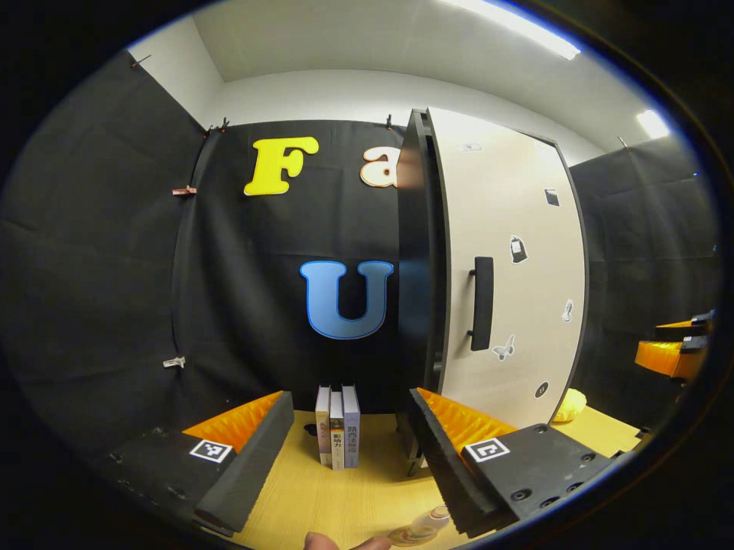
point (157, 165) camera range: 52 cm
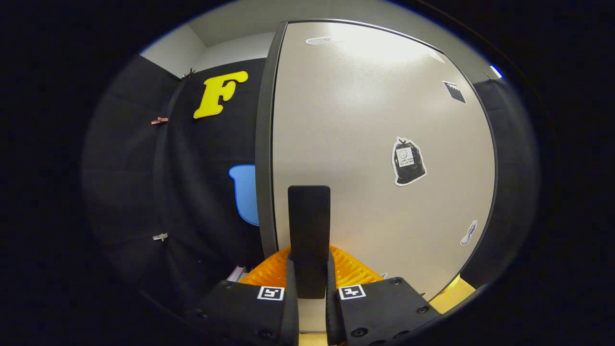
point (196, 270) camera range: 52 cm
